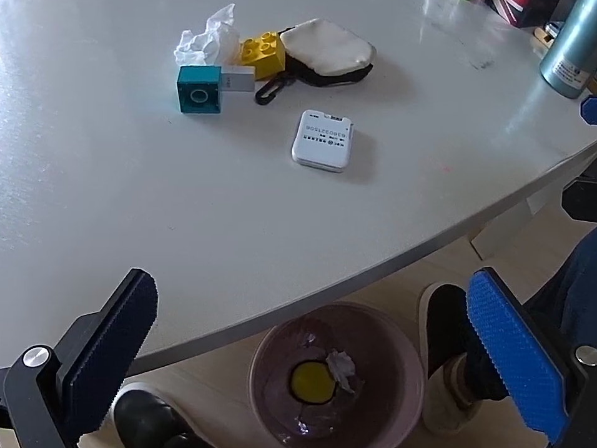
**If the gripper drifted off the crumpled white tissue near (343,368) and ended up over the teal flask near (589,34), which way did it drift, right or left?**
Right.

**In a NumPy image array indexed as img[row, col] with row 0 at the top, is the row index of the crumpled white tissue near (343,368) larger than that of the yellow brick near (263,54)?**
Yes.

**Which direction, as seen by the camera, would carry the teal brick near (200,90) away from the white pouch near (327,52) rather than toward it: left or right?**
Left.

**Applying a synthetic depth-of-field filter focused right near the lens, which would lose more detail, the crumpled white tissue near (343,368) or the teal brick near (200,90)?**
The crumpled white tissue.

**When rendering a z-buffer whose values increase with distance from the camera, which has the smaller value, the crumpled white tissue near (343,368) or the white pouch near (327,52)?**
The white pouch.

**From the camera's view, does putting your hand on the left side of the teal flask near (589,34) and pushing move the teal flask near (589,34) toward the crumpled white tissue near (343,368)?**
No.

